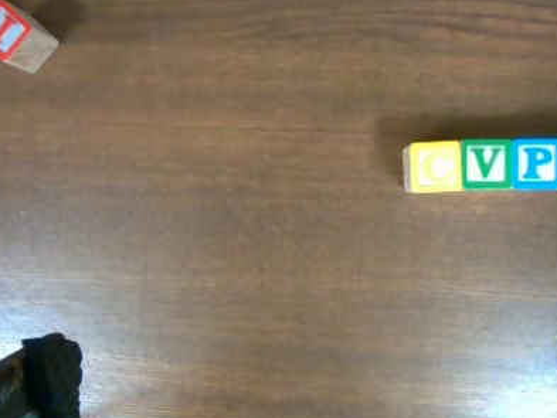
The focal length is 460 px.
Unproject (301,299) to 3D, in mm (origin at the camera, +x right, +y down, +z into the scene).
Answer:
(16, 62, 316)

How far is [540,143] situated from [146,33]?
0.877 feet

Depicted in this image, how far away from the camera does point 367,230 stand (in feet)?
1.01

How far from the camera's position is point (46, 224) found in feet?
1.10

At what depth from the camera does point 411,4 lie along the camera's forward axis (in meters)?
0.30

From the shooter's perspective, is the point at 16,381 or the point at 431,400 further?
the point at 431,400

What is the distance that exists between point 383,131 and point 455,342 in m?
0.15

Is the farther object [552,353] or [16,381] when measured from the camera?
[552,353]

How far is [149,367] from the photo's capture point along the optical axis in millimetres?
331

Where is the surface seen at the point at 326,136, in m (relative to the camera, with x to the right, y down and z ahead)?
(0.033, -0.049, 0.309)

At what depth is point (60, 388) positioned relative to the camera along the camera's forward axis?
0.294 feet

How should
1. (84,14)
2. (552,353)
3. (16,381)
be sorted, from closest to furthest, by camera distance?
(16,381)
(552,353)
(84,14)

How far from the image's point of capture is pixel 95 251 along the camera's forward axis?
331 mm

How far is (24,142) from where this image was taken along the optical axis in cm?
33.4

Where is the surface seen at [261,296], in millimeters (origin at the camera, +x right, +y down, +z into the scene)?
(-11, 60, 319)

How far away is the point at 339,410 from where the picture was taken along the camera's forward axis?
31.6 cm

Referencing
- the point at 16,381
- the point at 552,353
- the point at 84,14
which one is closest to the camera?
the point at 16,381

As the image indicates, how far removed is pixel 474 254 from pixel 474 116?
0.09 meters

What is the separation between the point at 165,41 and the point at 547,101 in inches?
10.28

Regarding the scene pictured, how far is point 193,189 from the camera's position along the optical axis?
0.32 metres

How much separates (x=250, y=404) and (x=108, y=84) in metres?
0.24

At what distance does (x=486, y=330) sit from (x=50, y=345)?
0.29m

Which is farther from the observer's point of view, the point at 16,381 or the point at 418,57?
the point at 418,57
